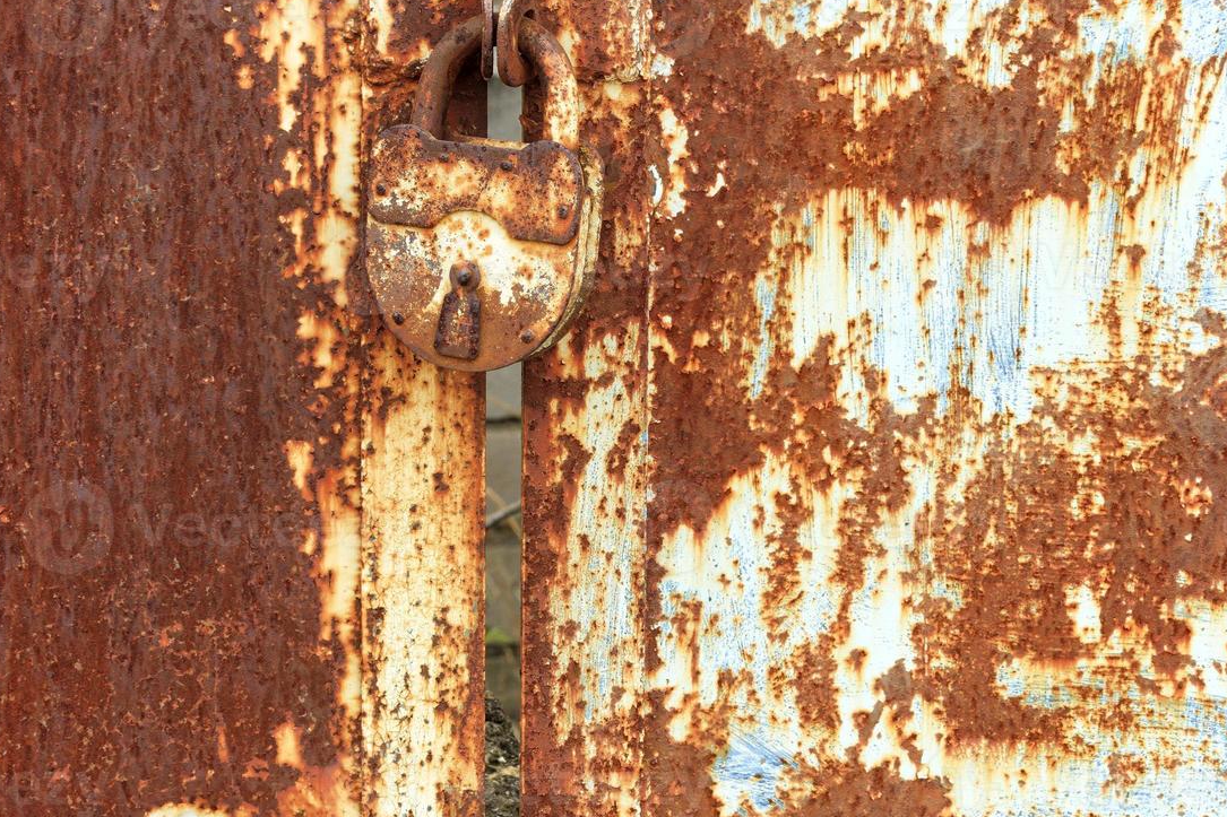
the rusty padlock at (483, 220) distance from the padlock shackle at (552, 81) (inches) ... 2.3
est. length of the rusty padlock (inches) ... 4.7
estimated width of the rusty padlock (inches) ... 3.1
